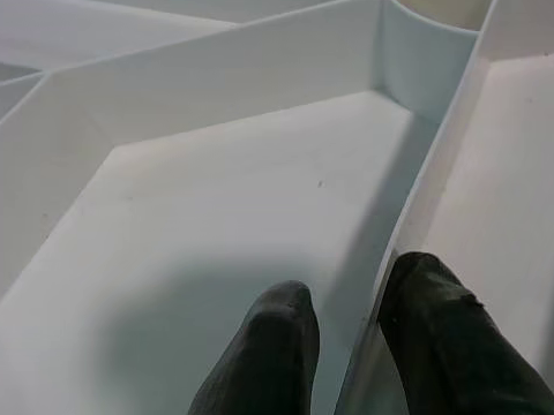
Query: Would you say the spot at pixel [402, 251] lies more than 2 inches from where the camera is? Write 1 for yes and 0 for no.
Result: 1
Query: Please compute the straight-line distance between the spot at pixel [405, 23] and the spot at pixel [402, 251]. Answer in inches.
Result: It comes to 2.9 inches.
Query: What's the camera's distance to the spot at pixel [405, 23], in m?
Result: Maybe 0.144 metres.
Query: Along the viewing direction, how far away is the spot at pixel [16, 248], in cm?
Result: 17.9 centimetres from the camera.
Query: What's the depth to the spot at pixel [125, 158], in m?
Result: Close to 0.202 metres.
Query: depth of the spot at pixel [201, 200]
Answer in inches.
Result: The spot at pixel [201, 200] sits about 6.8 inches away.
